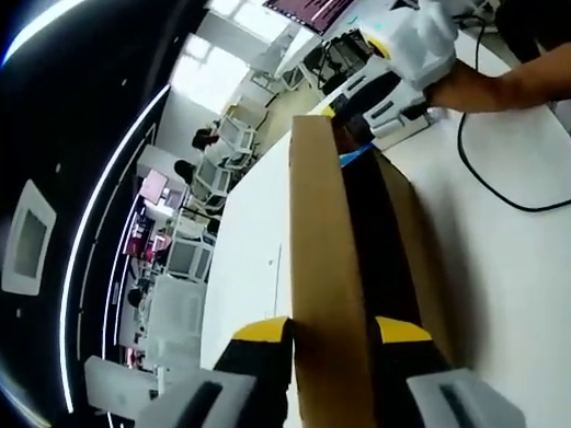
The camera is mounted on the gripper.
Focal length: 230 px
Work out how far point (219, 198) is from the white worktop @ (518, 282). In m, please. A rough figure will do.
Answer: 3.2 m
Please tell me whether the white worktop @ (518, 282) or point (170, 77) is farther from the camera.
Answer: point (170, 77)
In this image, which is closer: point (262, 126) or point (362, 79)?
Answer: point (362, 79)
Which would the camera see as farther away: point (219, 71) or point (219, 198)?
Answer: point (219, 71)
